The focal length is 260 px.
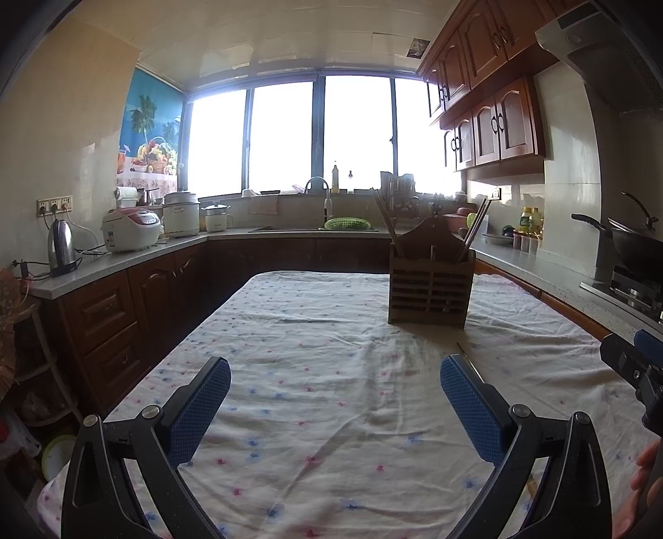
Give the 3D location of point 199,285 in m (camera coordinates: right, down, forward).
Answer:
(-0.716, 0.022, 1.359)

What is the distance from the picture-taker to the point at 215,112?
6.240 feet

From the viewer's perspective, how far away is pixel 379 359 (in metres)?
0.342

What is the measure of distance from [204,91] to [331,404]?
2.630 m

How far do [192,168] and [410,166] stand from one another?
6.265 ft

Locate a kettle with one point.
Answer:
(61, 247)

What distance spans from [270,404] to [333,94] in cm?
232.3

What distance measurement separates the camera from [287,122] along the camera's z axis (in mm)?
1918

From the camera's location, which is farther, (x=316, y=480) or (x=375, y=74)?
(x=375, y=74)

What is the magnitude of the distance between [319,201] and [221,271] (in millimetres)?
863

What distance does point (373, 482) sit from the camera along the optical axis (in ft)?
0.497

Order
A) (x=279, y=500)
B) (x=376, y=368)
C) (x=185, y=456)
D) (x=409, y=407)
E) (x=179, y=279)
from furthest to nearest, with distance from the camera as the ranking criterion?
(x=179, y=279) > (x=376, y=368) > (x=409, y=407) > (x=279, y=500) > (x=185, y=456)

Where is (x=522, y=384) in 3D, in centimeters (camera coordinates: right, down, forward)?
(23.8, 12.7, 24.4)

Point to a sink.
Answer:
[315,226]

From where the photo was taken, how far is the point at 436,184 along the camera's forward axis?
6.409 ft

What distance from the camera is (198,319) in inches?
52.54

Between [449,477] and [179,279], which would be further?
[179,279]

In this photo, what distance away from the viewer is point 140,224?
0.955m

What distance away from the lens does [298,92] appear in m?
1.845
